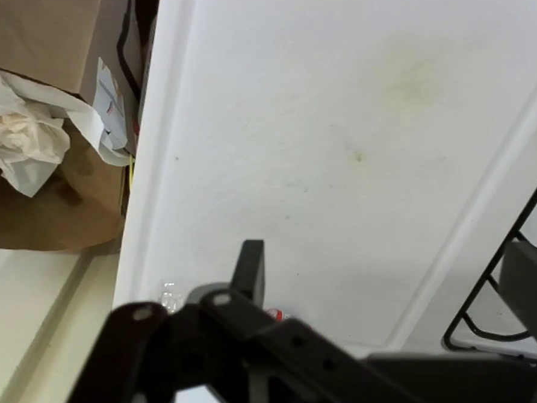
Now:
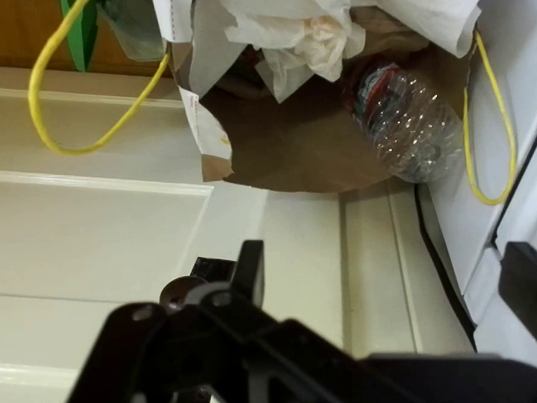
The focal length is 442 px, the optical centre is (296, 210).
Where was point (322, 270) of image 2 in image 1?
[32, 313]
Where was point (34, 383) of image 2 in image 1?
out of view
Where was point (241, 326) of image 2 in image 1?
on the gripper
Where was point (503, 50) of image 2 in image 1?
hidden
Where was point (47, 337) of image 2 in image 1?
out of view
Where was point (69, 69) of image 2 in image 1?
out of view
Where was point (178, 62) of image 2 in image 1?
out of view
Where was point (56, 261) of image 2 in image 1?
out of view
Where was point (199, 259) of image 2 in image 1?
out of view
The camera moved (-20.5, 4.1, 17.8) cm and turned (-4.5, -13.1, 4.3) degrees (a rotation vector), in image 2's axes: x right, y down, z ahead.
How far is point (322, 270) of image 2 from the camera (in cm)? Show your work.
Match in image 1: (32, 313)
Lens distortion: small
With the camera's turn undone = (32, 313) rotated by (4.5, 13.1, -4.3) degrees = (163, 283)
Parallax in x = 163 - 322 = -159 px
Pixels from centre = 163 - 296 = -133 px
Depth = (focal length × move right - pixels from centre × move ahead) / parallax = (442 × (-20.5) - (-133) × 17.8) / (-159) = (-9061 - (-2367.4)) / (-159) = -6693.6 / (-159) = 42.1 cm
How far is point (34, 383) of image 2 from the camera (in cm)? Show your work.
Match in image 1: out of view, so can't triangulate
Depth ≈ 45.5 cm
